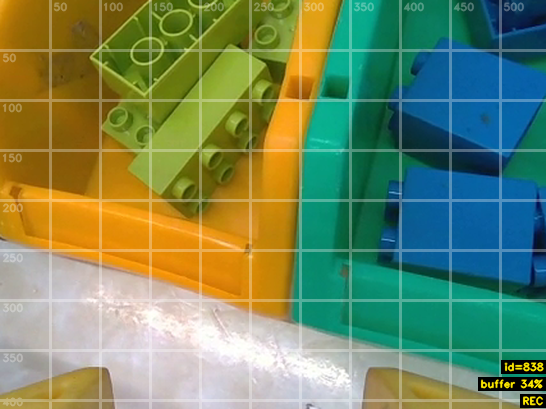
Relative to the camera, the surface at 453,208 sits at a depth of 157 millimeters.
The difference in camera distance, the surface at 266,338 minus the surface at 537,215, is 36 millimeters.
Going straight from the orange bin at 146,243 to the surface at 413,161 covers 104 millimeters.
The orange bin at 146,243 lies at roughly 169 millimeters from the camera.
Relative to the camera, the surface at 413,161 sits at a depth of 196 millimeters.
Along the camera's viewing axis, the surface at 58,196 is 175 millimeters out.
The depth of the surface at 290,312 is 159 millimeters.
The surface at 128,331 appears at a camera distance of 204 millimeters.
